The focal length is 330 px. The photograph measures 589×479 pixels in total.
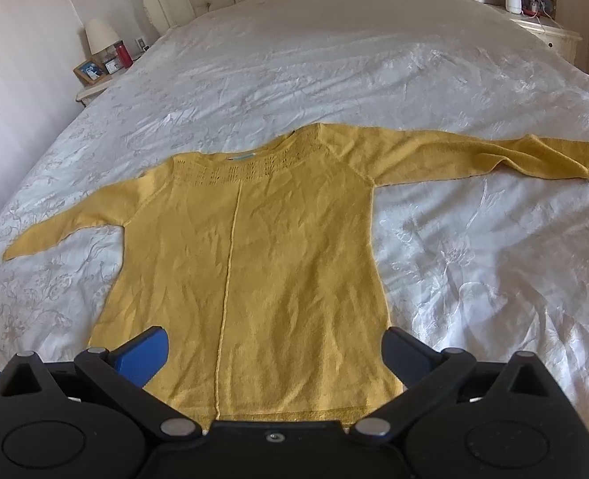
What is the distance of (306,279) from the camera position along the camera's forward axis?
390 mm

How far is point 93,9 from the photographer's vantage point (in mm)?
1406

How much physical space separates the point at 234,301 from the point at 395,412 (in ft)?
1.133

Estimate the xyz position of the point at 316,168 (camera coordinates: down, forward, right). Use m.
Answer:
(-0.113, 0.520, 0.036)

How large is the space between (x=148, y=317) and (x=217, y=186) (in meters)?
0.247

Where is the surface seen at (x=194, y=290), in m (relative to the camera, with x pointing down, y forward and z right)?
(0.066, 0.417, -0.131)

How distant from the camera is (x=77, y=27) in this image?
1443mm

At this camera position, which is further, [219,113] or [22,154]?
[22,154]

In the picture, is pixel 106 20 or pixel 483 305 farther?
pixel 106 20

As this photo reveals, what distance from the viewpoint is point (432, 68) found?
68.1cm

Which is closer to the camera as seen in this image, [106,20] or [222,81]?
[222,81]

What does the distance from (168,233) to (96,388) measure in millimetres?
459

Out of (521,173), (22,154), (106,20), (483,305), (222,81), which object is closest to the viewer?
(483,305)

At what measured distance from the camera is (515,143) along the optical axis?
0.424m

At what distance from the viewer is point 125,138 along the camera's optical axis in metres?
0.767

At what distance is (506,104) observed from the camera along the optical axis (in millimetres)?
524

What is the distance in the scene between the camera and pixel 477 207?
1.302ft

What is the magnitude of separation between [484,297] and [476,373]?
29.6 centimetres

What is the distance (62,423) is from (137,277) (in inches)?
17.61

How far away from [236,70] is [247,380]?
87.9cm

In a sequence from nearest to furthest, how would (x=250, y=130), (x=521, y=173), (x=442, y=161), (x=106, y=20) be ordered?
(x=521, y=173), (x=442, y=161), (x=250, y=130), (x=106, y=20)

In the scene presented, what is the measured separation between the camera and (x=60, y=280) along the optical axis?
0.480 meters

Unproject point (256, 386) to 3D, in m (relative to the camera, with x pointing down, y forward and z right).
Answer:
(0.151, 0.317, -0.038)
